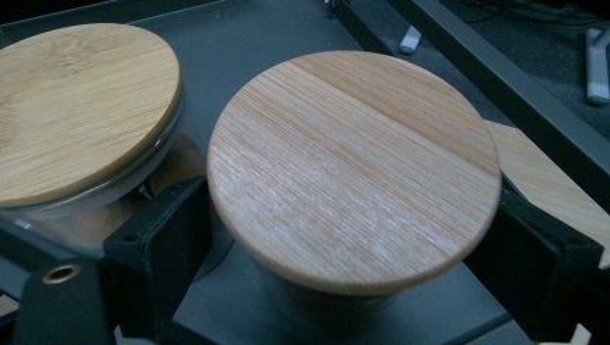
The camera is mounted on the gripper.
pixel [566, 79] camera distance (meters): 1.350
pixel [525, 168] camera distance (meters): 0.303
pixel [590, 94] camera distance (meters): 1.281
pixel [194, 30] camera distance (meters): 0.245
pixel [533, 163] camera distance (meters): 0.306
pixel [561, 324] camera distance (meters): 0.067
